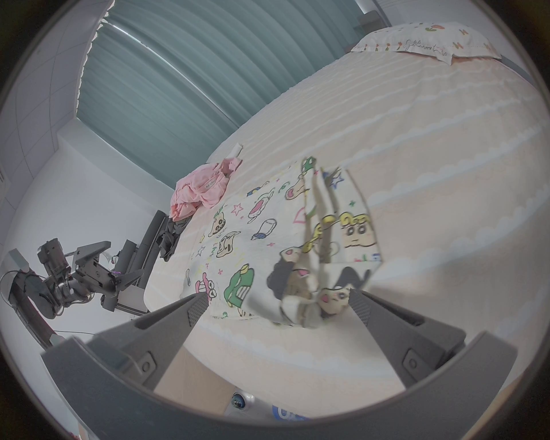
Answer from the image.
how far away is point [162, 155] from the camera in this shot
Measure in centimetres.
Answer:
166.7
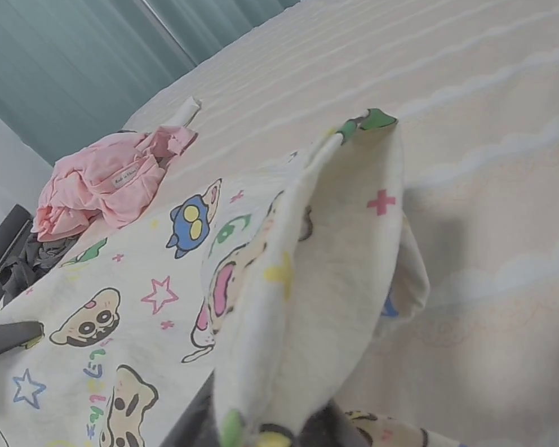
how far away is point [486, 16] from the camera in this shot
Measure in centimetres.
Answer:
24.0
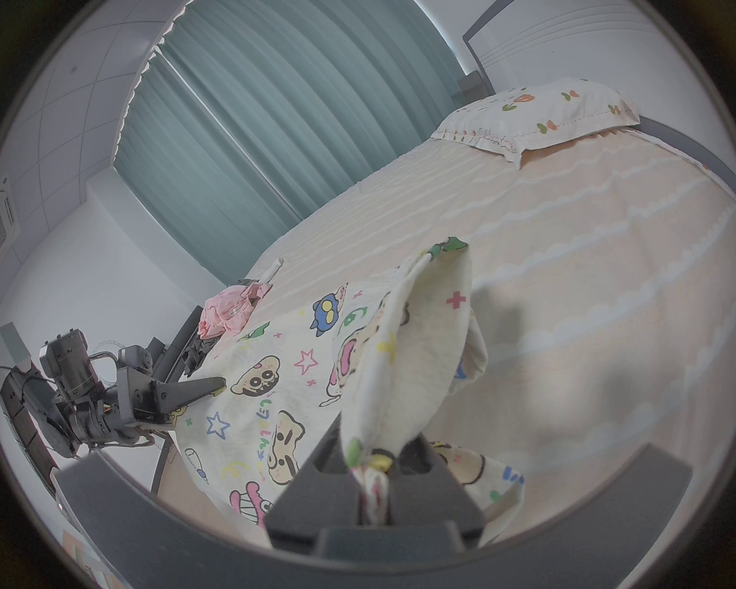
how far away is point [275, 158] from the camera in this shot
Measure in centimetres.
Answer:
128.4
